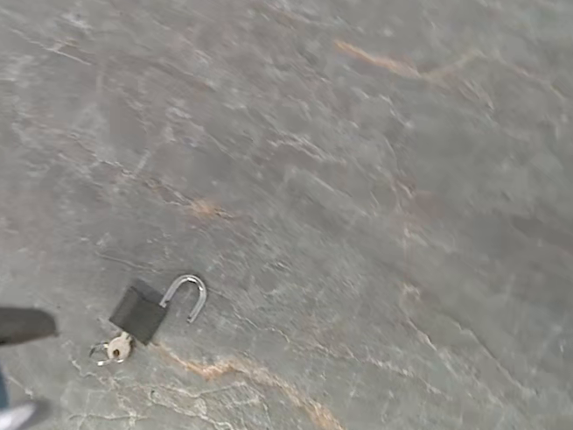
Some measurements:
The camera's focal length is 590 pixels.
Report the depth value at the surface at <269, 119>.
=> The z-distance from the camera to the surface at <269, 119> is 18.5 inches.
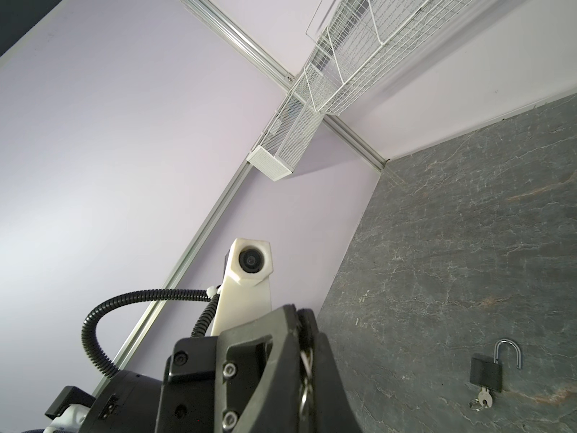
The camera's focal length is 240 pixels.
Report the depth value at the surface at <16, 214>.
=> The z-distance from the camera to the surface at <16, 214> is 21.9 inches.
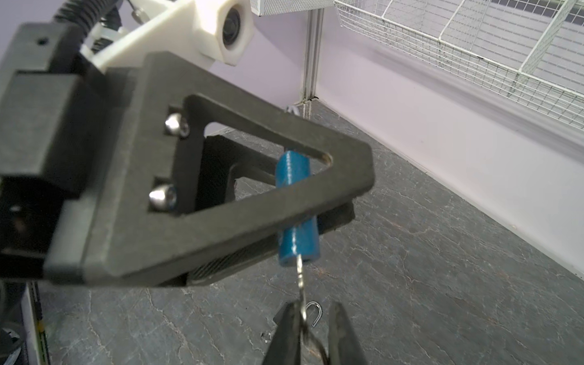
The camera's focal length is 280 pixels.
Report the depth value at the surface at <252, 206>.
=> The z-distance from the camera to the surface at <252, 206> is 3.2 inches.
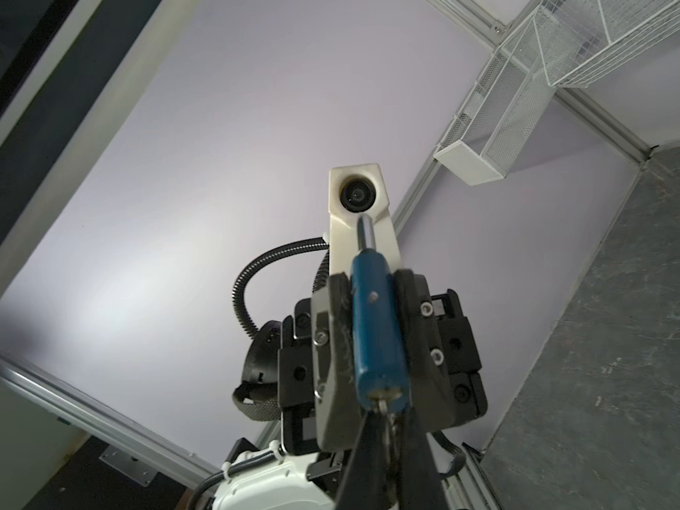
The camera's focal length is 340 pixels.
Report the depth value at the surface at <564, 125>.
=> The z-distance from the camera to the surface at <564, 125> is 26.5 inches.
